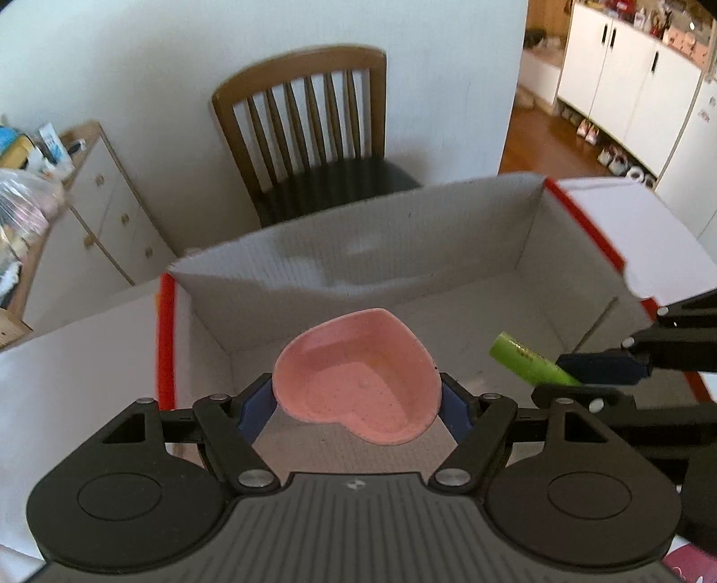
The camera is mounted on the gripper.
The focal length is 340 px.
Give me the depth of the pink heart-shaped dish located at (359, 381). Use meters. Looks like 0.14 meters.
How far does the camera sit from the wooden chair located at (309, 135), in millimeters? Estimated at 867 millimeters.
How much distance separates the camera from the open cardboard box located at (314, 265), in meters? I'd say 0.22 meters.
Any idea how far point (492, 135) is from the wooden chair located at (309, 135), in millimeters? roughly 679 millimeters
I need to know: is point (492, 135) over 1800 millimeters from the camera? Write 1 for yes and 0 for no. 0
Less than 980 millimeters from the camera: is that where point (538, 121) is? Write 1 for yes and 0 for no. 0
